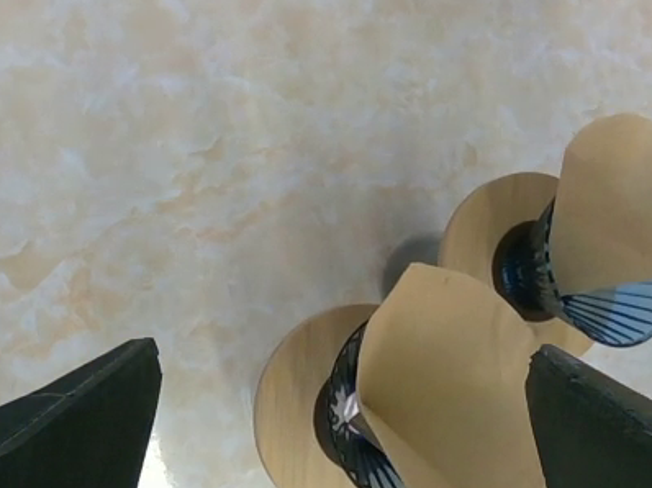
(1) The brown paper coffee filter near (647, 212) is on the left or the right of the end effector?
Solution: right
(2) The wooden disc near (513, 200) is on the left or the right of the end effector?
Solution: right
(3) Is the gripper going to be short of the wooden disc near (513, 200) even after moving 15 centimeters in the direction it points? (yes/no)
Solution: yes
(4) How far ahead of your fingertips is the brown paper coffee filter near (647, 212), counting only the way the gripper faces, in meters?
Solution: 0.132
